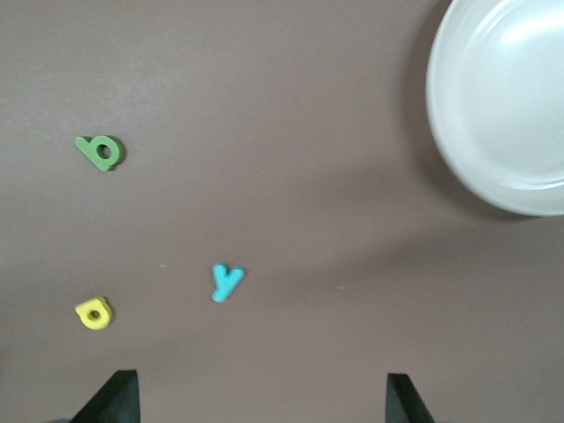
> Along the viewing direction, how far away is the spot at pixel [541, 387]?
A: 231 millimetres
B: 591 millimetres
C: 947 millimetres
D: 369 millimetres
D: 369 millimetres
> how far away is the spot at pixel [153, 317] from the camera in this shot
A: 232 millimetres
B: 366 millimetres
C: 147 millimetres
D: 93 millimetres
B: 366 millimetres
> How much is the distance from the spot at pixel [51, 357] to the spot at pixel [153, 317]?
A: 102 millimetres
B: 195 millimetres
A: 102 millimetres
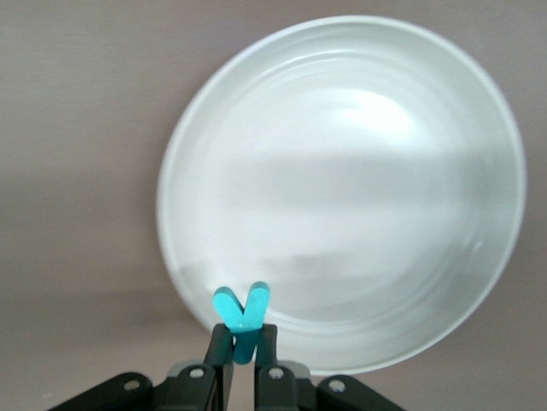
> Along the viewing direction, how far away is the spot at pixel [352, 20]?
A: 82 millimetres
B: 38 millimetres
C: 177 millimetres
C: 177 millimetres
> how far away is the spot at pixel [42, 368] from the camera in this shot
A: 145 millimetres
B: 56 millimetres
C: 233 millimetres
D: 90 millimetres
C: 233 millimetres
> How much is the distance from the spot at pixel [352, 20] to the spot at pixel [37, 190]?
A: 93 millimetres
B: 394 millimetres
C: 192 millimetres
C: 192 millimetres
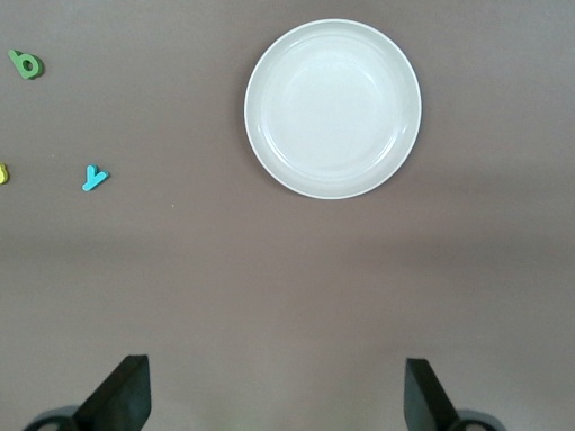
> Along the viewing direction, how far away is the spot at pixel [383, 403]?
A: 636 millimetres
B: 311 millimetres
A: 636 millimetres
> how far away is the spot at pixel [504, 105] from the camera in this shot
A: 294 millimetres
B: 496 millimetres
B: 496 millimetres
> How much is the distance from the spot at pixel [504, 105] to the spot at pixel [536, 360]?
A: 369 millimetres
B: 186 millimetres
A: 369 millimetres
